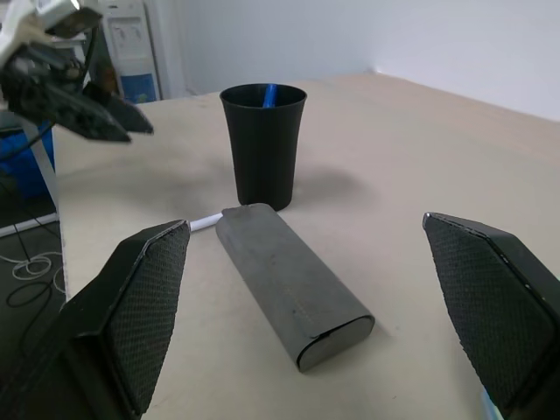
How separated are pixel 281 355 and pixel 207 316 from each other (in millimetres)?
62

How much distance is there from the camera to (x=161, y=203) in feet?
1.247

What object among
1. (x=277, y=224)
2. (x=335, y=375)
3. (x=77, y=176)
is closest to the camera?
(x=335, y=375)

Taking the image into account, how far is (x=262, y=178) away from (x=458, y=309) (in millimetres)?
282

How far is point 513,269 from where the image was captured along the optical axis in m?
0.066

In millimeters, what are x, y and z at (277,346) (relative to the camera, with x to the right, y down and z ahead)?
(-1, 90, 228)

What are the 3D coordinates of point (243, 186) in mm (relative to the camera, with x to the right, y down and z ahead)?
(-37, -23, 367)

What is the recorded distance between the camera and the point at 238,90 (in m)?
0.363

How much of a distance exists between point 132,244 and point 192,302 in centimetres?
20.0

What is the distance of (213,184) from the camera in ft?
1.356

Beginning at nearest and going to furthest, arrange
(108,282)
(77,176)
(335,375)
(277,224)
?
(108,282), (335,375), (277,224), (77,176)

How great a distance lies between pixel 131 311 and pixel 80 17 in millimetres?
306

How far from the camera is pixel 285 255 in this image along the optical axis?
10.62 inches

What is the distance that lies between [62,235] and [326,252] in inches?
10.19

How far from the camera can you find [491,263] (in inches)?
2.80

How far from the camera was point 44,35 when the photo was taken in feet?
0.913

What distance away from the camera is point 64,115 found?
0.976 feet

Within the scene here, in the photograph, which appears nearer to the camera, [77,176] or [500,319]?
[500,319]

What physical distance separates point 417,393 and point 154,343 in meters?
0.182

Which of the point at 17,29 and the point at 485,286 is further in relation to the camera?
the point at 17,29

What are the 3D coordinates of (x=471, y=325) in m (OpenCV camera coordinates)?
(0.043, 0.026, 0.078)

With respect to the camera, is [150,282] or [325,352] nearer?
[150,282]

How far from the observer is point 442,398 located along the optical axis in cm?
19.7
